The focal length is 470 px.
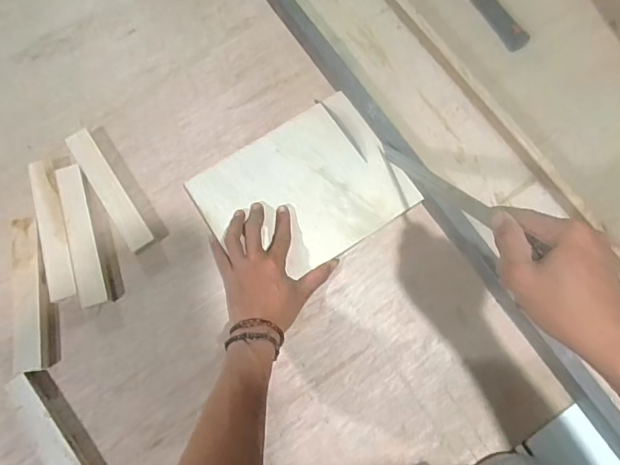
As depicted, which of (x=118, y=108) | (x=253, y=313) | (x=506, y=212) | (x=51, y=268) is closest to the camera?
(x=506, y=212)

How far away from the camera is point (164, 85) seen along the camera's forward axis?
68.5 cm

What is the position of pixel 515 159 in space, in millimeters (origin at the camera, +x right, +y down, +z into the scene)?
(276, -98, 623)

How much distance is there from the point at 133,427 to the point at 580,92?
0.749m

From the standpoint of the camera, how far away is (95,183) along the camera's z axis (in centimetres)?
61.9

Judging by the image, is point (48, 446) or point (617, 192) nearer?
point (48, 446)

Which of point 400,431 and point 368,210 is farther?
point 368,210

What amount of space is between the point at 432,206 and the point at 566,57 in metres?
0.316

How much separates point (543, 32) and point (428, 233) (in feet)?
1.182

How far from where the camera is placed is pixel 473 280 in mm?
598

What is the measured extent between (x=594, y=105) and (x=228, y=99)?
0.522m

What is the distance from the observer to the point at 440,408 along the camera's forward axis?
554 mm

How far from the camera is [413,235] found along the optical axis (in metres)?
0.615

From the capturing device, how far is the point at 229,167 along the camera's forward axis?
63.1 centimetres

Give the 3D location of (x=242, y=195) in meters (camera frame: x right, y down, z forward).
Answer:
(-0.088, -0.049, 0.614)

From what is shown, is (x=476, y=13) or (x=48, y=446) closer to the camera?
(x=48, y=446)

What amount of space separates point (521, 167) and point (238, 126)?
38.9 centimetres

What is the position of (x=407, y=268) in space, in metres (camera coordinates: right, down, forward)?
(0.127, 0.047, 0.605)

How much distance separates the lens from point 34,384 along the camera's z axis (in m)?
0.567

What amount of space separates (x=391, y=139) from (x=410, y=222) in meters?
0.113

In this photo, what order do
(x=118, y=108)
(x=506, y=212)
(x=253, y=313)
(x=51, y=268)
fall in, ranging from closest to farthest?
(x=506, y=212), (x=253, y=313), (x=51, y=268), (x=118, y=108)

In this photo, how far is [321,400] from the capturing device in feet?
1.839

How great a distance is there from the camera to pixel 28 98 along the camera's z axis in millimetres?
664
